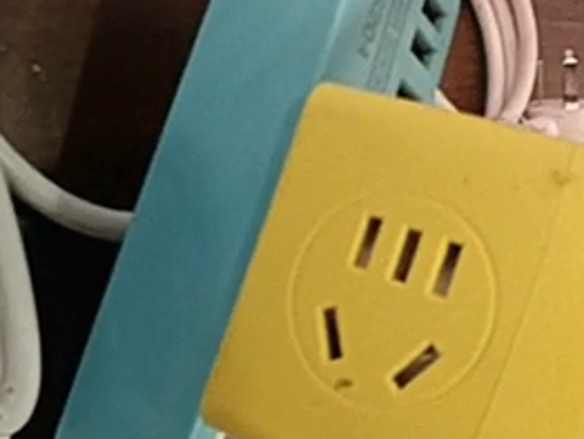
Camera distance of pixel (252,25)? Use a full sentence.
Answer: Along the camera's viewing axis, pixel (252,25) is 13.5cm out.
Camera distance of the yellow cube socket at pixel (440,315)? Use a full sentence.
Answer: Along the camera's viewing axis, the yellow cube socket at pixel (440,315) is 10.2cm out.
Camera distance of the teal power strip at pixel (230,181)? Use a full sentence.
Answer: Along the camera's viewing axis, the teal power strip at pixel (230,181) is 13.0cm out.
